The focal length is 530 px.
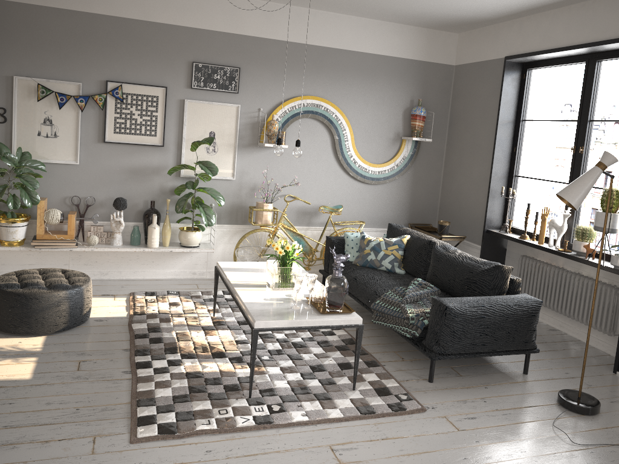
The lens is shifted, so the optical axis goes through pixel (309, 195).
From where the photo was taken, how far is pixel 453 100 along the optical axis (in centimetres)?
648

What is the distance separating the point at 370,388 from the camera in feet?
11.6

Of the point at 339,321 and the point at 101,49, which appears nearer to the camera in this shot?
the point at 339,321

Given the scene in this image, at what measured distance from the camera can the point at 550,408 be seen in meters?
3.51

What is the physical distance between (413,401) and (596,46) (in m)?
3.29

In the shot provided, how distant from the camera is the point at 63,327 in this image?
13.2 ft

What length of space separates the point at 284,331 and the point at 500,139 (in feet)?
10.1

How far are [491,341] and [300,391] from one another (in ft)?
4.58

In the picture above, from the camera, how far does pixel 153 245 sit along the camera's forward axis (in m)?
5.31

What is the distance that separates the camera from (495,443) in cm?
304

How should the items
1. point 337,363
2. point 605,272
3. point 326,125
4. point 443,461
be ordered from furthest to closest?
point 326,125 > point 605,272 > point 337,363 > point 443,461

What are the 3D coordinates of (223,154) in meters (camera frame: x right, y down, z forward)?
(-0.91, -0.43, 5.70)

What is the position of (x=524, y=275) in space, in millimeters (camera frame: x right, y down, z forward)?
(2194, 821, 5460)

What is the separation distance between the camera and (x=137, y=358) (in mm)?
3671

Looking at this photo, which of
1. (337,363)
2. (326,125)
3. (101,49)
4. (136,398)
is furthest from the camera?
(326,125)

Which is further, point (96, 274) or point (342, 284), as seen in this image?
point (96, 274)

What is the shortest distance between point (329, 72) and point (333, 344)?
3087 mm

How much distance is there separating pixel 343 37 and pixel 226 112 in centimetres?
157

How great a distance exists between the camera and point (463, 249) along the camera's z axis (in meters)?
6.15

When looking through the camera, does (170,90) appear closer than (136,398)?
No

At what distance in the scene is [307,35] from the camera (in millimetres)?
5842

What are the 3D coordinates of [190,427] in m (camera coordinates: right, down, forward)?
(-0.64, 1.25, 2.88)

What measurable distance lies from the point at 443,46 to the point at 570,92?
4334 centimetres
